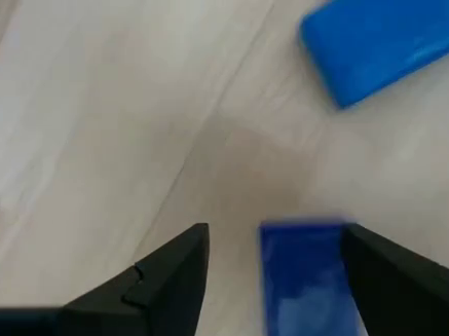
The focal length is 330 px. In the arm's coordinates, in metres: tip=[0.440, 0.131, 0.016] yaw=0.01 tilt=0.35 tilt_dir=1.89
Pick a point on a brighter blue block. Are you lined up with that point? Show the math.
Brighter blue block: pixel (404, 39)
Where the gripper would land: (280, 232)
Error right in the picture ≈ 0.041 m
Error up in the picture ≈ 0.065 m
Picture right, in the arm's axes = (cos(yaw), sin(yaw)) = (cos(0.01), sin(0.01)) = (1.000, 0.010)
Picture up, in the arm's axes = (-sin(yaw), cos(yaw)) = (-0.010, 1.000)
Move = error right × picture right + error up × picture up = 0.041 × (1.000, 0.010) + 0.065 × (-0.010, 1.000) = (0.040, 0.065) m
Target = tip + move = (0.440, 0.131) + (0.040, 0.065) = (0.480, 0.196) m
Distance to move = √(0.040² + 0.065²) = 0.076 m
Lined up (within 0.02 m)? 0.076 ≥ 0.02, so no
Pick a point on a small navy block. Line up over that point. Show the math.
Small navy block: pixel (306, 291)
Where the gripper would land: (280, 232)
Error right in the picture ≈ 0.010 m
Error up in the picture ≈ -0.020 m
Picture right, in the arm's axes = (cos(yaw), sin(yaw)) = (cos(0.01), sin(0.01)) = (1.000, 0.010)
Picture up, in the arm's axes = (-sin(yaw), cos(yaw)) = (-0.010, 1.000)
Move = error right × picture right + error up × picture up = 0.010 × (1.000, 0.010) + (-0.020) × (-0.010, 1.000) = (0.010, -0.020) m
Target = tip + move = (0.440, 0.131) + (0.010, -0.020) = (0.450, 0.111) m
Distance to move = √(0.010² + (-0.020)²) = 0.022 m
Lined up to begin with (within 0.02 m)? 0.022 ≥ 0.02, so no
